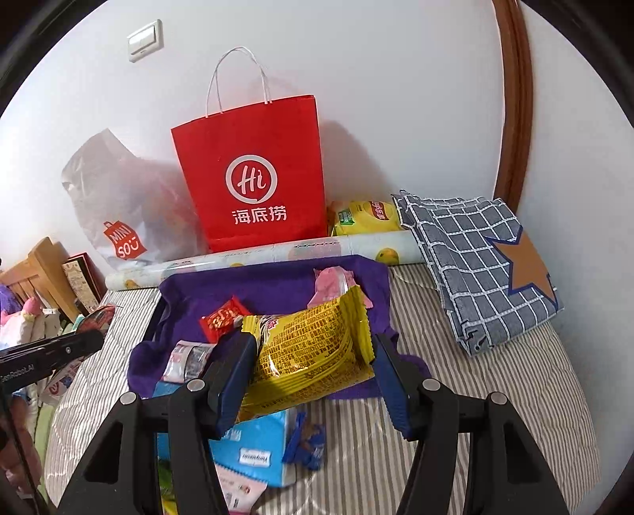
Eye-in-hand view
Is the surface at [345, 454] nearer to the camera than the surface at [377, 293], or the other way round? The surface at [345, 454]
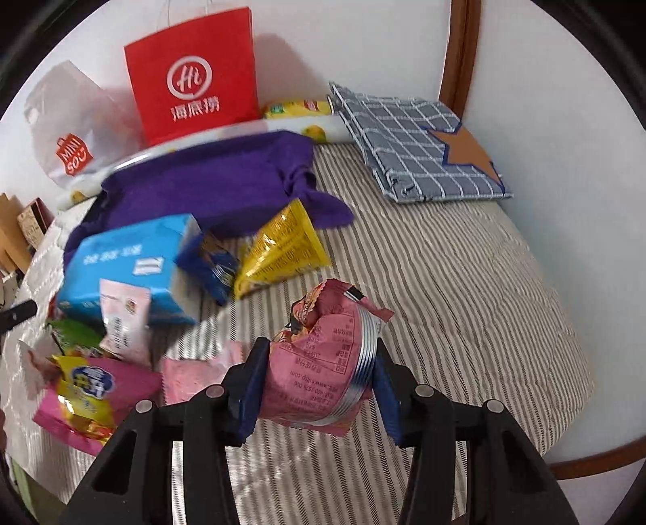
Is the surface at [317, 475] nearer to the camera than the surface at [347, 95], or the other way round? The surface at [317, 475]
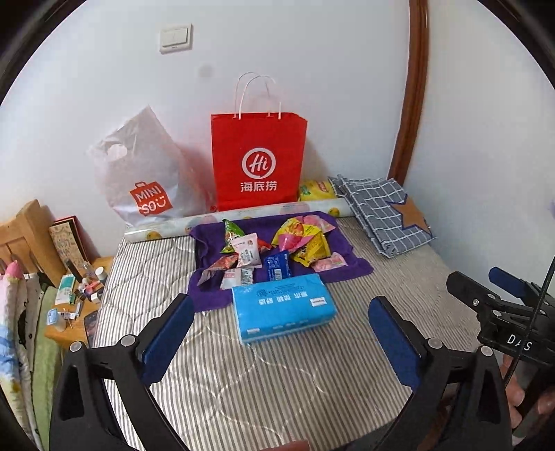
Is the surface at [240, 151] nearer to the camera than the surface at [314, 404], or the other way round? The surface at [314, 404]
